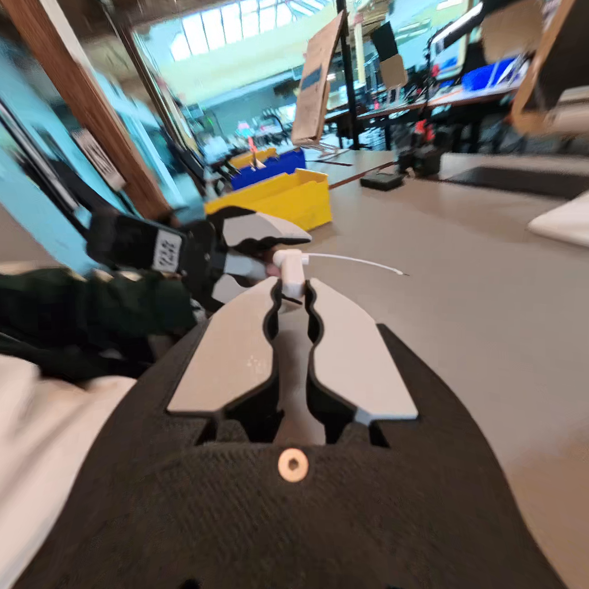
<question>Which one is closer up, point [235, 280] or point [437, 208]?</question>
<answer>point [235, 280]</answer>
<question>checking depth order, point [36, 236] or point [489, 546] nearer the camera?</question>
<answer>point [489, 546]</answer>
<question>What's the distance to point [456, 94] from the camera position? In cm, please.</question>
<answer>188.2</answer>
